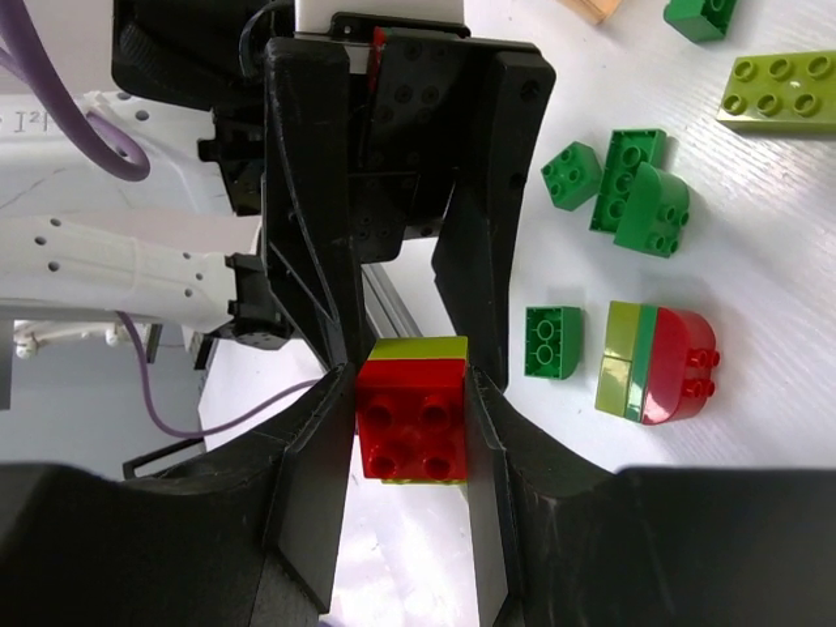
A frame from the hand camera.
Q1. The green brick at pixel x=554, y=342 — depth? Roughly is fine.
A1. The distance between the lens and the green brick at pixel x=554, y=342 is 0.34 m.

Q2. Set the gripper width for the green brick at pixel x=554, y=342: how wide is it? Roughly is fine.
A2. The real width of the green brick at pixel x=554, y=342 is roughly 0.04 m.

